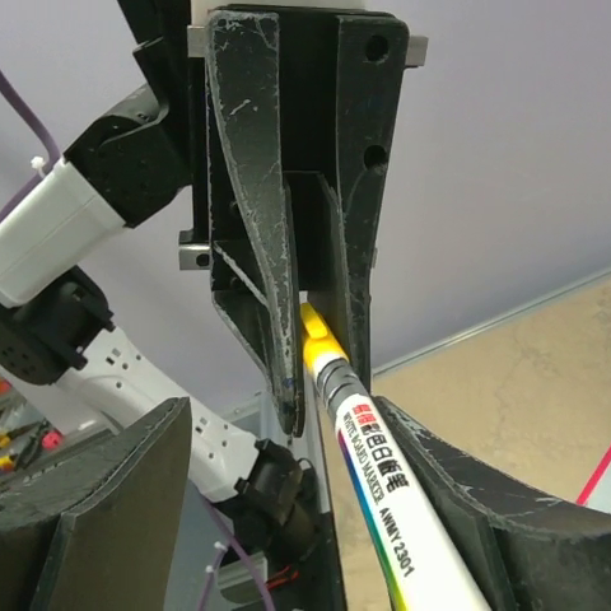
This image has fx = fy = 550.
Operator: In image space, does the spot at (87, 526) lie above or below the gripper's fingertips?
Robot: below
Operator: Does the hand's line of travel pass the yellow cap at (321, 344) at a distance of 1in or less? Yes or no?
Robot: yes
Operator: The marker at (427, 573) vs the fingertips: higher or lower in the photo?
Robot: lower
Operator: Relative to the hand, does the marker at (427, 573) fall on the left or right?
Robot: right
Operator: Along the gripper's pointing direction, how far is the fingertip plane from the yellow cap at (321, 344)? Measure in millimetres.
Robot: 18
